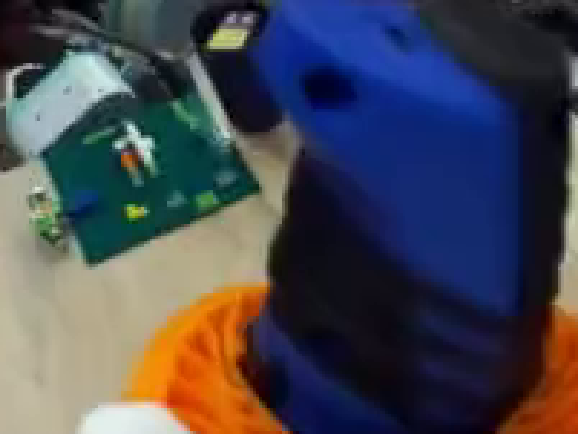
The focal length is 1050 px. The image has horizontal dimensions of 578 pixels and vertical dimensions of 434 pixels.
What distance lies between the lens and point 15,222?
0.958 metres

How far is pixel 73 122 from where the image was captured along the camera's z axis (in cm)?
107.7

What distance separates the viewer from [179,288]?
0.863 meters

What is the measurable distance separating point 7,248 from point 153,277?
14.7 cm

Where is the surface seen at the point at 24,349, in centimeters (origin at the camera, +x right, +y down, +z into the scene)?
(-21.0, 10.6, 85.2)

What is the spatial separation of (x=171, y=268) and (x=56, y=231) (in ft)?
0.373

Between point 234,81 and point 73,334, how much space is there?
262 millimetres

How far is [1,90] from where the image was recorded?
124.4 cm

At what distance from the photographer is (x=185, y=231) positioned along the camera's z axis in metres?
0.909

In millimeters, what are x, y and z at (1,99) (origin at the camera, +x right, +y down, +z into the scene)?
(-323, -132, 1223)

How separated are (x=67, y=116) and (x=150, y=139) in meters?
0.139

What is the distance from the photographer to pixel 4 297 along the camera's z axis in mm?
894

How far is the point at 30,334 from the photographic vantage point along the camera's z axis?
0.860m

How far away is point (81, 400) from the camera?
803mm
